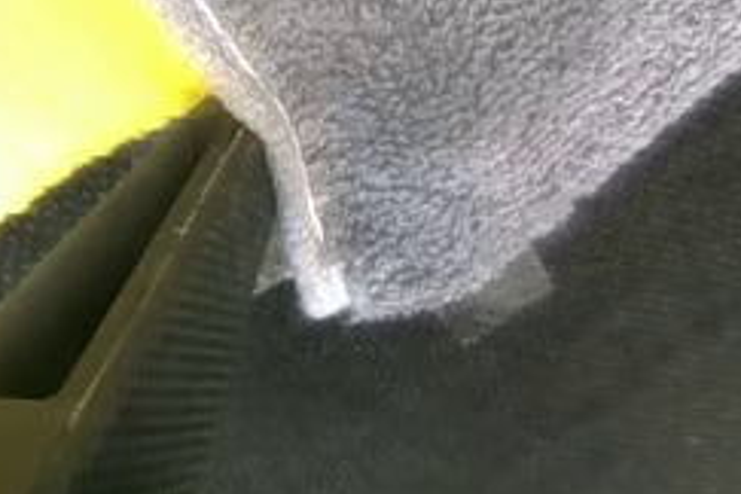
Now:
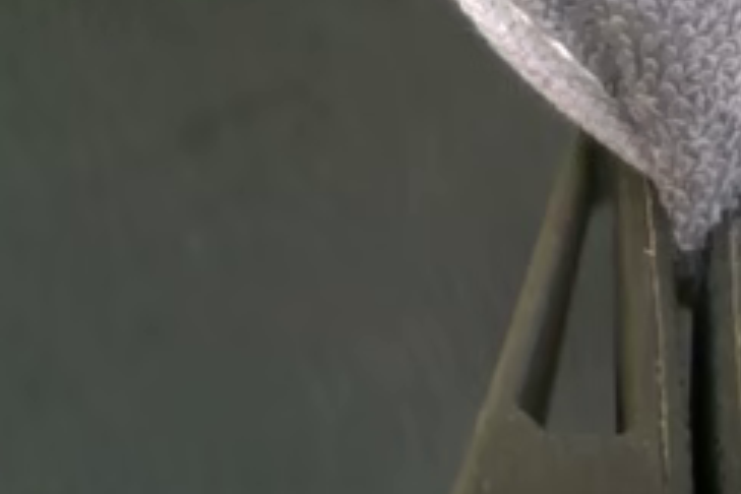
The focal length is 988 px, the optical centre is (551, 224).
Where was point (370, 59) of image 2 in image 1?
out of view
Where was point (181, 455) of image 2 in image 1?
out of view
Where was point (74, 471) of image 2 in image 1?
out of view
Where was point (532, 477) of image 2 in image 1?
on the gripper
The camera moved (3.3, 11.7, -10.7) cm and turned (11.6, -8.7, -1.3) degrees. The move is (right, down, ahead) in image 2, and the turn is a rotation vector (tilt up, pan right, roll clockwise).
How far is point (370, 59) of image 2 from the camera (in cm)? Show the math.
Same point in image 1: out of view, so can't triangulate
Depth by eye: about 24.8 cm
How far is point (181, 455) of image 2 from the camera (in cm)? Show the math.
Same point in image 1: out of view, so can't triangulate
Depth by eye: about 25.1 cm
